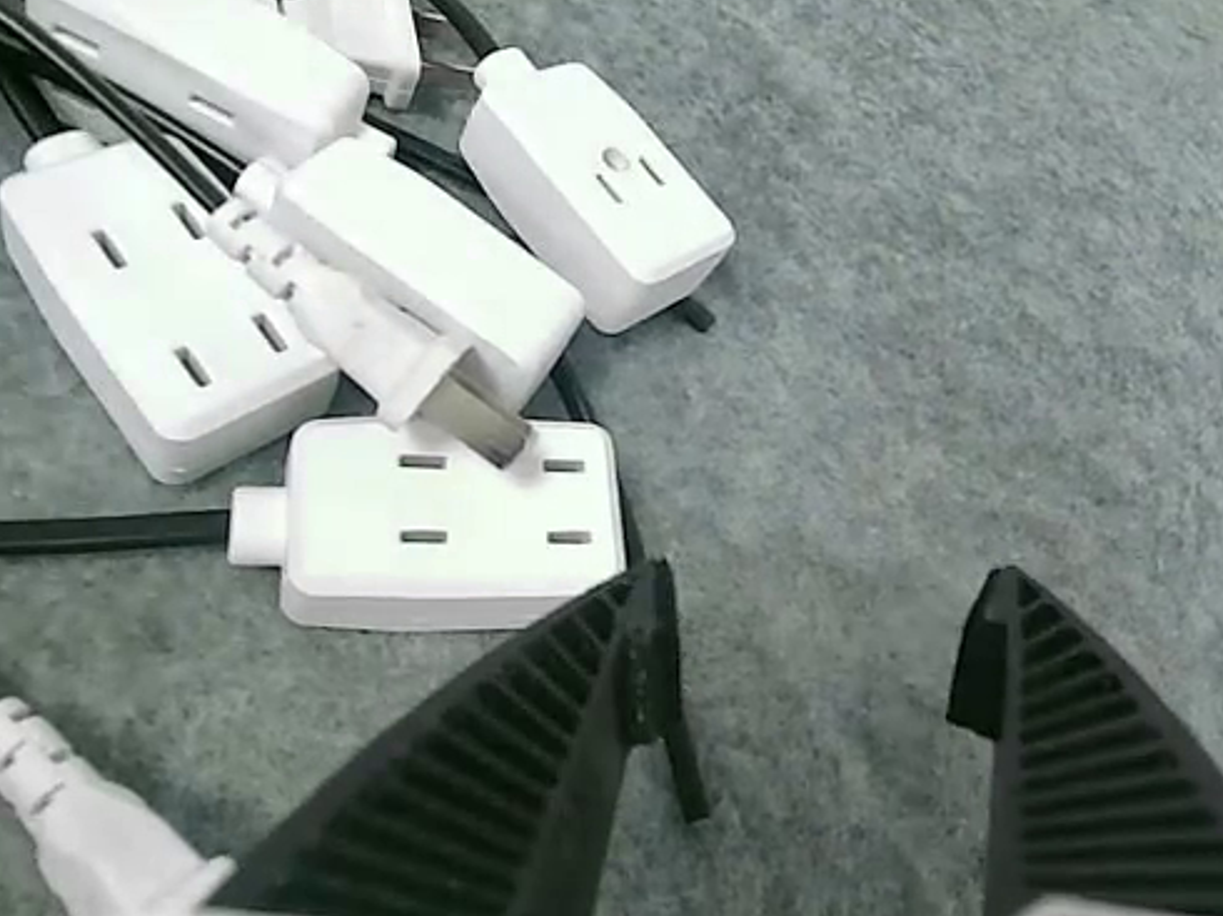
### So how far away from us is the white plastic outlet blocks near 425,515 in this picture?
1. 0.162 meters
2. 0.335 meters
1

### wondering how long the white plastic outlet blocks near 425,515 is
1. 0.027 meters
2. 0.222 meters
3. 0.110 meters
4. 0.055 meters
4

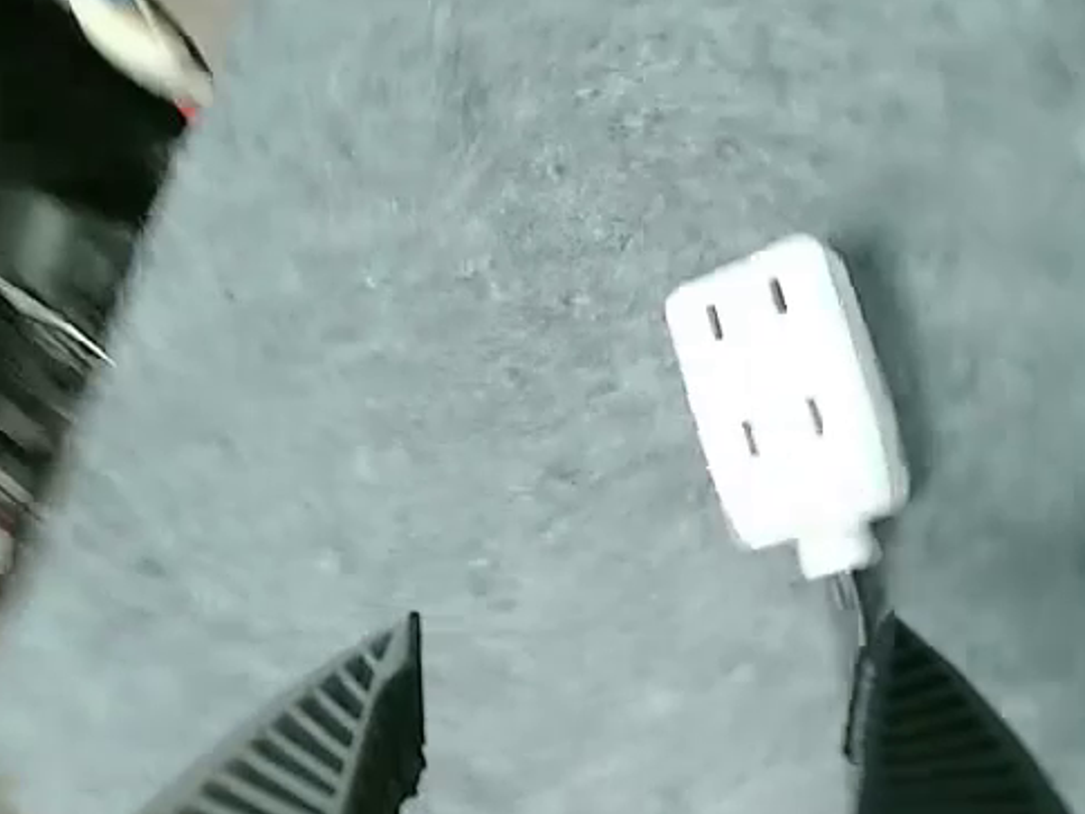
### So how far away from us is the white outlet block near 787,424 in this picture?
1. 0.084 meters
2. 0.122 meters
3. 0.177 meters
3

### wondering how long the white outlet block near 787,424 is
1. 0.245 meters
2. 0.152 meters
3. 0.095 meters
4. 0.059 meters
4

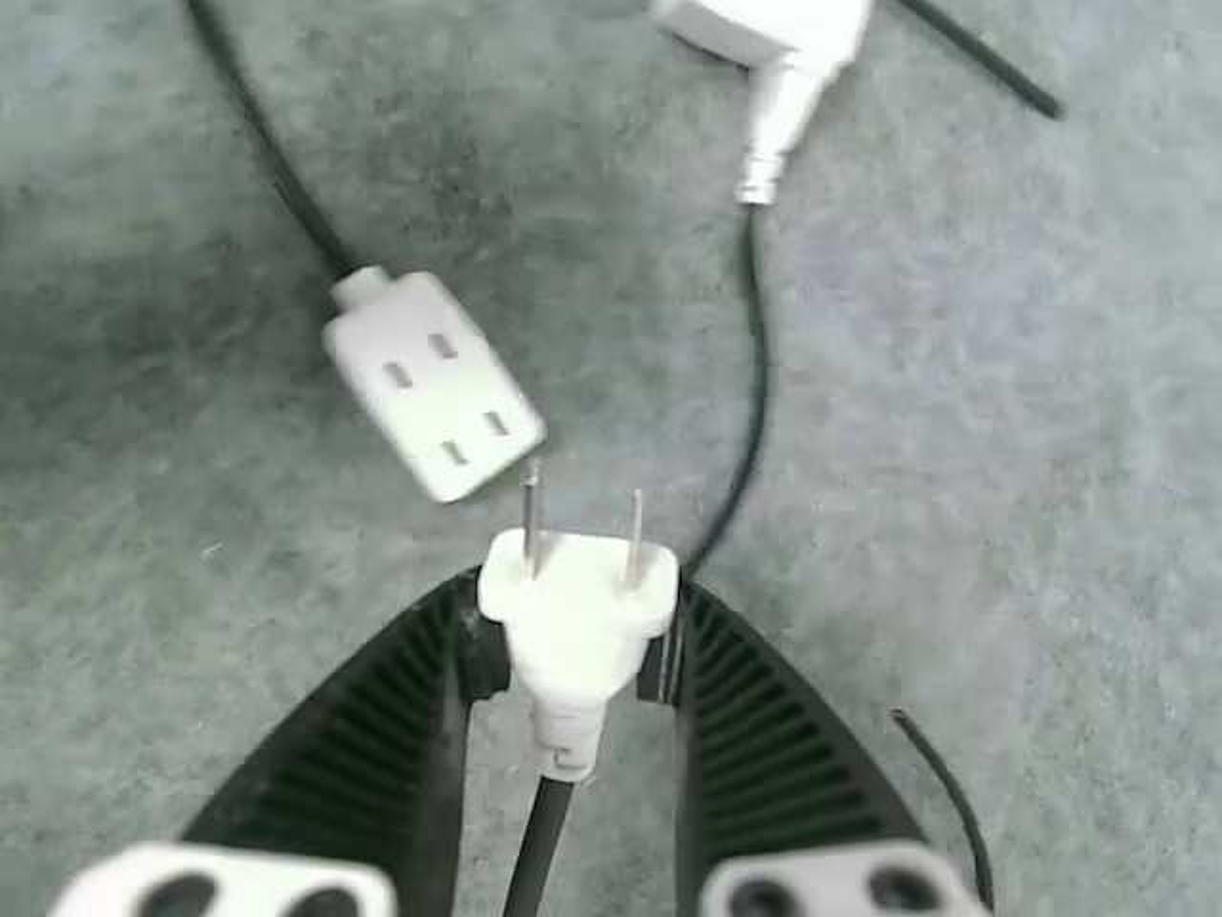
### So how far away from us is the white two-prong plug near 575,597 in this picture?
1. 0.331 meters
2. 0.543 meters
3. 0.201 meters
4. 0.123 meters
4

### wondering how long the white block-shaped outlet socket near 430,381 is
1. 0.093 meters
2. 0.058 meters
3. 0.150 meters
2

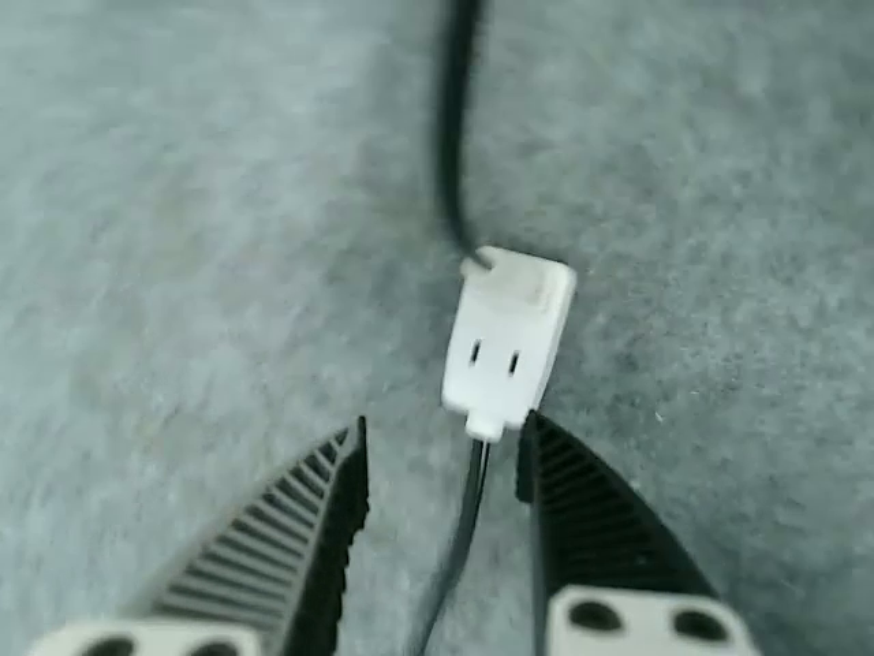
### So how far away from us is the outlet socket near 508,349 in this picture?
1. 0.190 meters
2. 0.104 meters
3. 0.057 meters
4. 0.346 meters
1

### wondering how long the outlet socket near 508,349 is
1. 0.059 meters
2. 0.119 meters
1

